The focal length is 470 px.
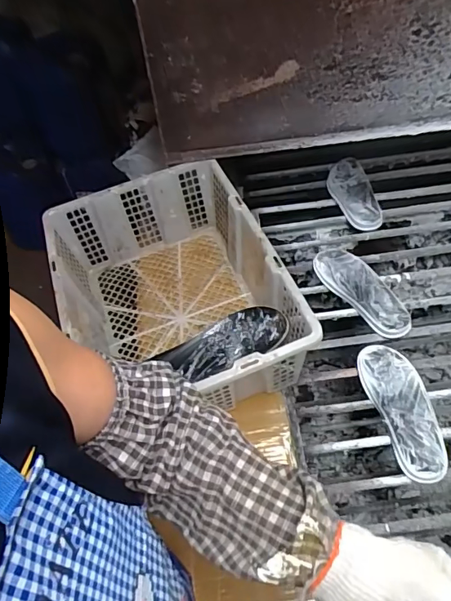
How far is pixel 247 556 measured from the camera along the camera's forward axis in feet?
1.346

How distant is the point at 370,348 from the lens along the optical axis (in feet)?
2.756

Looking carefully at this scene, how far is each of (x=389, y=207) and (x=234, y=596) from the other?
0.856 metres

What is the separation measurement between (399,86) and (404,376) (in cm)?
54.2

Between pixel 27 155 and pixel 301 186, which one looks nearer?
pixel 301 186

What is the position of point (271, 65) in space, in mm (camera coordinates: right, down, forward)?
(82, -418, 829)

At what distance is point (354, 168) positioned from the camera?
117.1 cm

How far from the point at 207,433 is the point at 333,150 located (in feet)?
3.254

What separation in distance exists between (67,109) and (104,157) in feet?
0.690

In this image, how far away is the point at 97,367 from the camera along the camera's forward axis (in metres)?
0.381

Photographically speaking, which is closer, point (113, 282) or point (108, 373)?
point (108, 373)

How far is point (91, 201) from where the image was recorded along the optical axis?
0.909m

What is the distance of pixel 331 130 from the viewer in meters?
0.932

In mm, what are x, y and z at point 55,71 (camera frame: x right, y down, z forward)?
(-608, -822, 1671)

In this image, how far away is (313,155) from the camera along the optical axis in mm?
1252

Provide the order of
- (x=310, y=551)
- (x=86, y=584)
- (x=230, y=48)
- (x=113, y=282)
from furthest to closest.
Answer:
(x=113, y=282) → (x=230, y=48) → (x=310, y=551) → (x=86, y=584)

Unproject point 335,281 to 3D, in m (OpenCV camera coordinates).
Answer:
(0.225, -0.039, 0.956)

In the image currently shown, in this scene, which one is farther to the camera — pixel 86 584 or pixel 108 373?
pixel 108 373

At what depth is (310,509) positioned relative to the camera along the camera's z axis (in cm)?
38.9

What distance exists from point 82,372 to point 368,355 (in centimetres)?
60.0

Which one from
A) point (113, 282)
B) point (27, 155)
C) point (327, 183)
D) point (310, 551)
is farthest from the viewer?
point (27, 155)

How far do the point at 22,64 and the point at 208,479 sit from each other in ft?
5.863

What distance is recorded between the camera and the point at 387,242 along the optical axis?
111.2 centimetres
